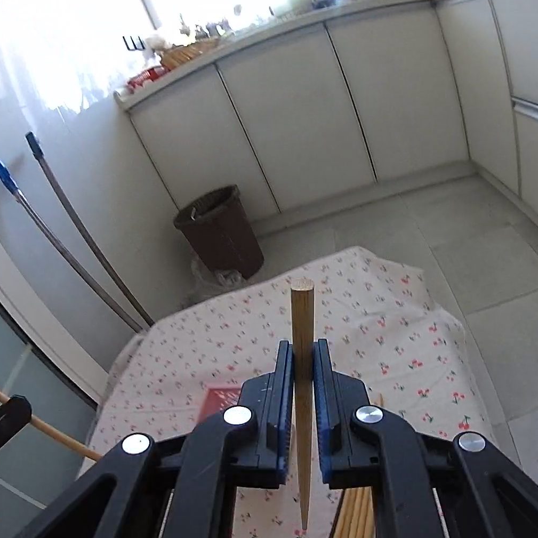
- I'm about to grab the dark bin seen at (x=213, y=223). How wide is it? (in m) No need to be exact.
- 0.22 m
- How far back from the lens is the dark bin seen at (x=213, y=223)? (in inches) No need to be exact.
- 41 in
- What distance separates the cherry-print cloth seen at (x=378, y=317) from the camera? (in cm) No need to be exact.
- 47 cm
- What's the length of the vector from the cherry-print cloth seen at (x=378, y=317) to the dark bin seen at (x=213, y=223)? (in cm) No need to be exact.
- 72 cm
